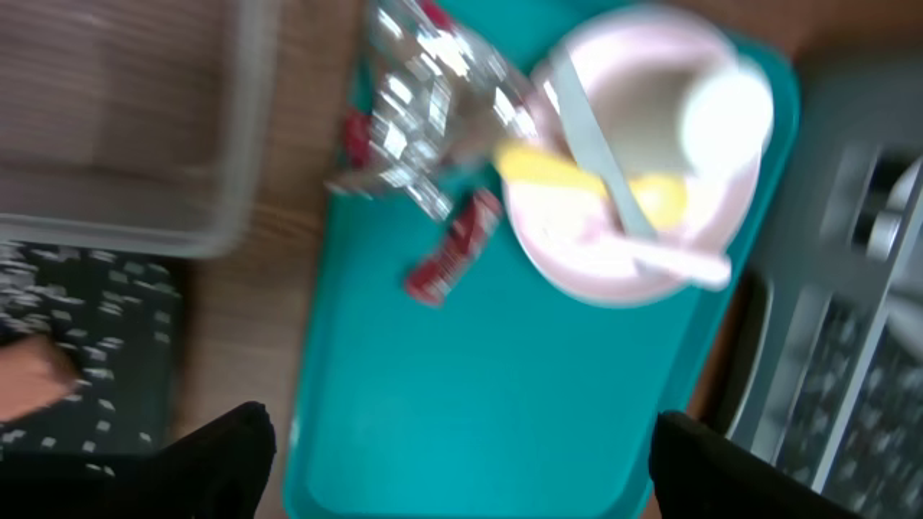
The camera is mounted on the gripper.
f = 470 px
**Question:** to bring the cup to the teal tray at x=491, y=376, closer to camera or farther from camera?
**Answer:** Farther.

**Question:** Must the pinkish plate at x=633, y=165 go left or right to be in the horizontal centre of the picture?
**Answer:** Left.

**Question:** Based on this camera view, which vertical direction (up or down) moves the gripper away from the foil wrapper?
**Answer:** Down.

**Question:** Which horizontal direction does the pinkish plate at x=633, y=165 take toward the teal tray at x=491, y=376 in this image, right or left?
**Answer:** Left.

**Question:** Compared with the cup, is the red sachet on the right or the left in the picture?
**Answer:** Left.

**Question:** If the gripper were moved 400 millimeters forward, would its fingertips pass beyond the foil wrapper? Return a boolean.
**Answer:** True

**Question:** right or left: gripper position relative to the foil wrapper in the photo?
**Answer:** Right.

